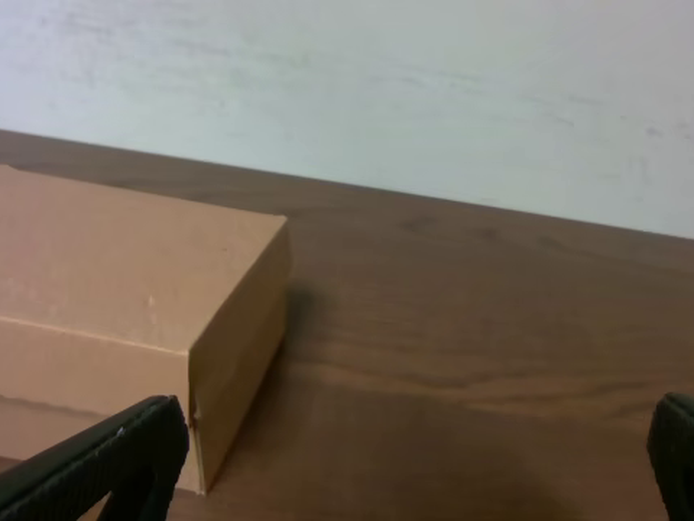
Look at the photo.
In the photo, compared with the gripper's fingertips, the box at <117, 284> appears higher.
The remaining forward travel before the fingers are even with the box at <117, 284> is 12 cm.
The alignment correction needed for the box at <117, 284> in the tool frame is 14 cm to the left and 3 cm down.
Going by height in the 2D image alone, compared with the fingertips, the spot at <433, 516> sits lower.
